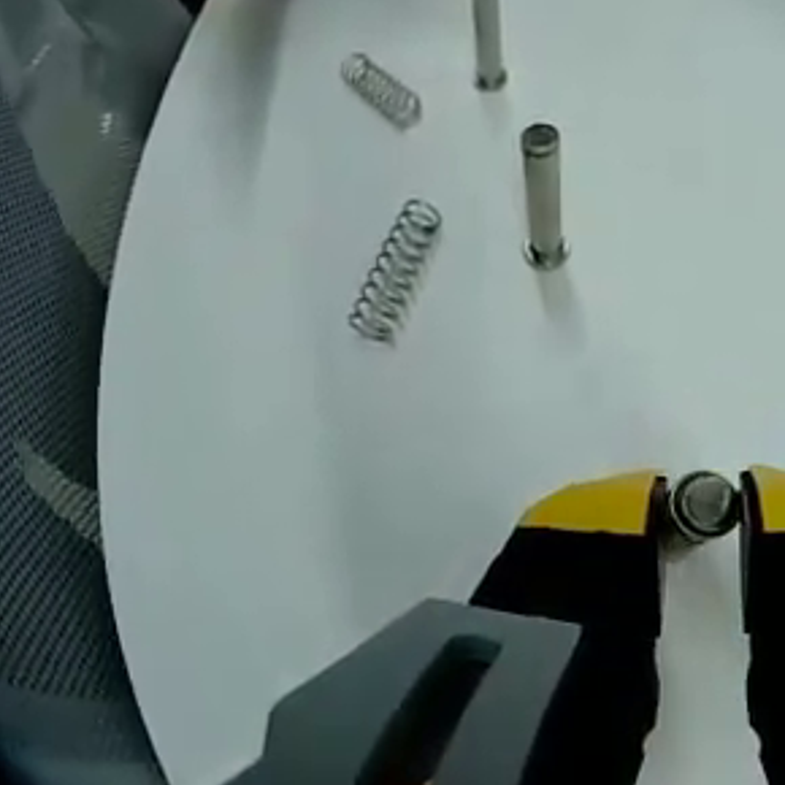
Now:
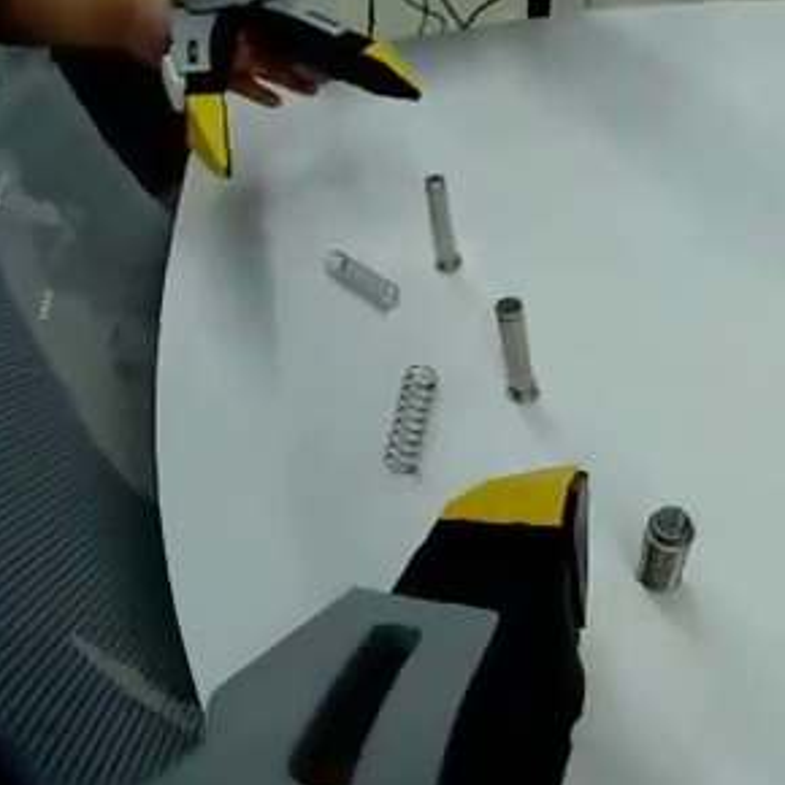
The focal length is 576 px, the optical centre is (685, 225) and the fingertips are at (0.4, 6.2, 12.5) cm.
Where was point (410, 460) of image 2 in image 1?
[385, 321]
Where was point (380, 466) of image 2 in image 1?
[345, 325]
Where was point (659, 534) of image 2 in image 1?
[687, 516]
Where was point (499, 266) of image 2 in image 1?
[547, 91]
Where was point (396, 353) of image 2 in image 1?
[401, 180]
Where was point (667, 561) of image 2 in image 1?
[691, 542]
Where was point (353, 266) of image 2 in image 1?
[374, 73]
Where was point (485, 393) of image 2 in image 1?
[499, 250]
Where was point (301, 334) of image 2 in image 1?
[300, 146]
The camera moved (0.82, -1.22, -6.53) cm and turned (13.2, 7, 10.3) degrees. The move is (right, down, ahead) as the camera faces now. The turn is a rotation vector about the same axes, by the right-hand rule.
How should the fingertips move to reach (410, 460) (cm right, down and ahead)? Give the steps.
Match in image 1: (385, 321)
Lens distortion: too large to triangulate
Estimated depth ≈ 21.1 cm
Right of the camera ≈ -11.8 cm
Down from the camera ≈ 10.1 cm
From the fingertips = (right, down, depth) - fingertips = (-11.8, 10.1, 21.1) - (0.4, 6.2, 12.5) = (-12.2, 3.9, 8.6) cm
Between the fingers? no
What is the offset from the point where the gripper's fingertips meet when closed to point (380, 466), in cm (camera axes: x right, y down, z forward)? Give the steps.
Match in image 1: (345, 325)
Lens distortion: too large to triangulate
Estimated depth ≈ 20.8 cm
Right of the camera ≈ -13.2 cm
Down from the camera ≈ 10.5 cm
From the fingertips = (right, down, depth) - fingertips = (-13.2, 10.5, 20.8) - (0.4, 6.2, 12.5) = (-13.6, 4.3, 8.3) cm
Between the fingers? no
